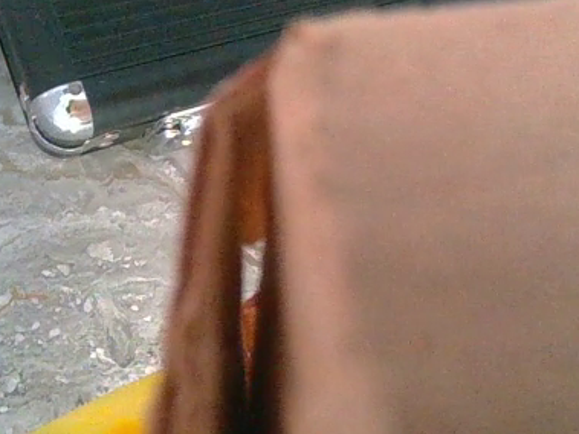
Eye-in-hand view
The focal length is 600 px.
Q: What is the range offset of point 156,153 behind point 196,106 (centimeters)? A rough figure will do.
A: Point 156,153 is 5 centimetres farther back.
Q: Which one's nearer, point 23,37 or point 97,286?
A: Point 23,37 is closer to the camera.
Q: Checking: how far is point 237,64 from my camera right now (centimeters)? A rough figure will do.
A: I'd say 20 centimetres.
